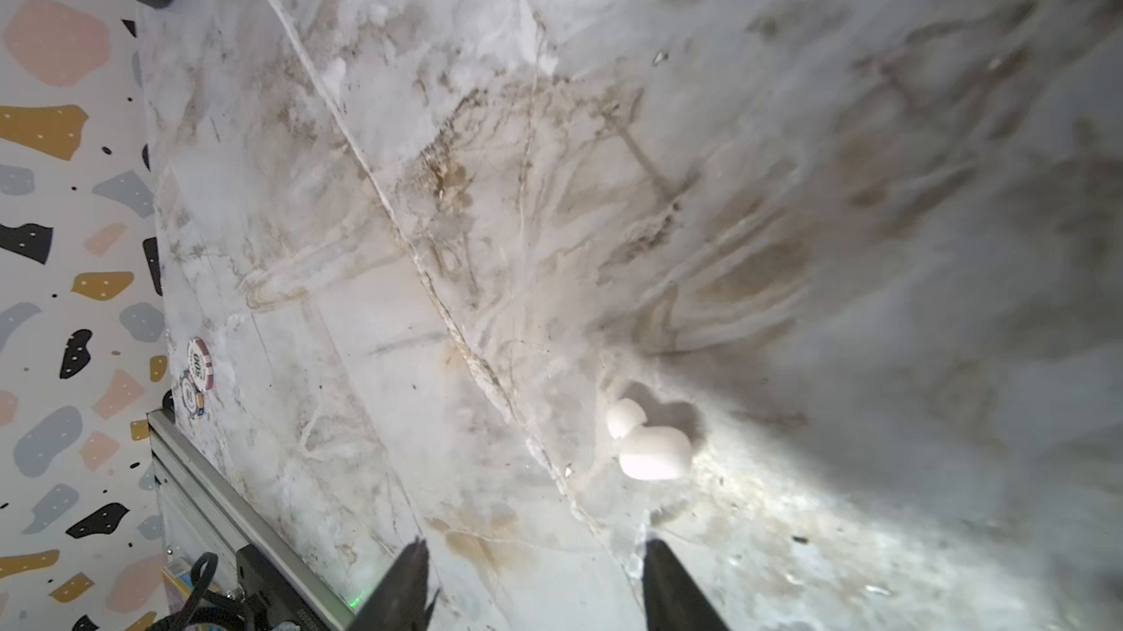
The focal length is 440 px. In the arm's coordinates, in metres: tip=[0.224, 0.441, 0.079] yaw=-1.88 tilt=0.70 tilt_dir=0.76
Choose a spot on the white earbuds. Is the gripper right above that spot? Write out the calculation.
White earbuds: at (655, 454)
Going straight down, the gripper lands at: (641, 467)
Error right in the image ~ 0.004 m
Error up in the image ~ 0.006 m
Image right, in the arm's axes = (cos(yaw), sin(yaw)) = (cos(-1.88), sin(-1.88)) = (-0.304, -0.953)
Image up, in the arm's axes = (-sin(yaw), cos(yaw)) = (0.953, -0.304)
Move = error right * image right + error up * image up = 0.004 * (-0.304, -0.953) + 0.006 * (0.953, -0.304) = (0.005, -0.006) m
Target = tip + move = (0.224, 0.441) + (0.005, -0.006) = (0.229, 0.435) m
Length of the move = sqrt(0.005**2 + (-0.006)**2) = 0.008 m
Lined up (within 0.02 m)? 0.008 < 0.02, so yes
